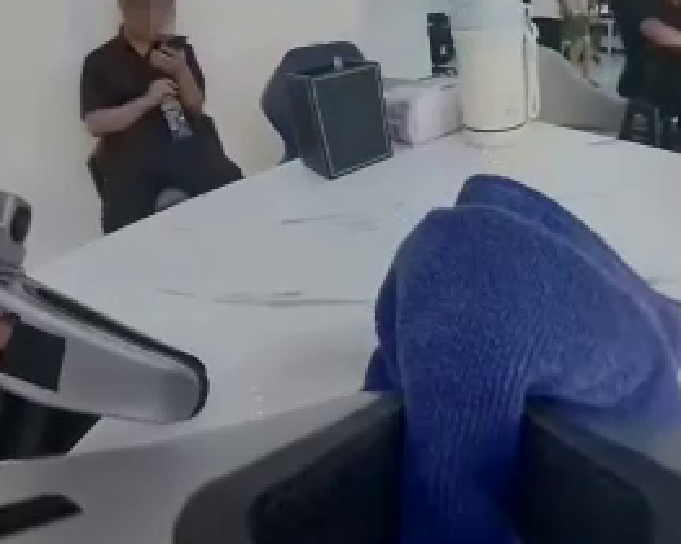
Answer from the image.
From the lens, point (x=361, y=156) is about 0.441 m away.
For point (x=260, y=226) versus point (x=97, y=148), the deeper object is point (x=97, y=148).
The depth of point (x=599, y=128) is 0.957 m.
Ranking point (x=110, y=40) and point (x=363, y=143) by depth, the farther comes out as point (x=110, y=40).
The camera depth at point (x=200, y=89) is 1.470 m.
